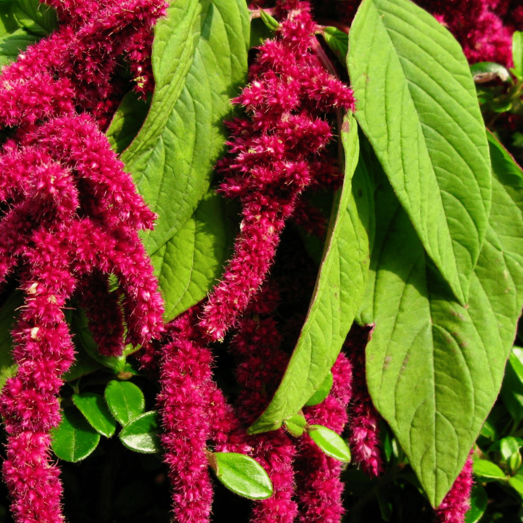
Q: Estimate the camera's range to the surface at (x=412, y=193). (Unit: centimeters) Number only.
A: 38.0
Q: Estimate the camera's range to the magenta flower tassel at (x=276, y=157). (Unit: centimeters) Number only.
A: 36.4
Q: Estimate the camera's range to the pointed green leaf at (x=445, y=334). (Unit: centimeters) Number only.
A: 40.6
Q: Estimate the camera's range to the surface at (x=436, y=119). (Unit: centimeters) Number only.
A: 39.5
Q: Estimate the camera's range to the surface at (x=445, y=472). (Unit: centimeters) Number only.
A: 38.8
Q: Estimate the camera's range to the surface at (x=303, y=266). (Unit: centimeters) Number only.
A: 41.8
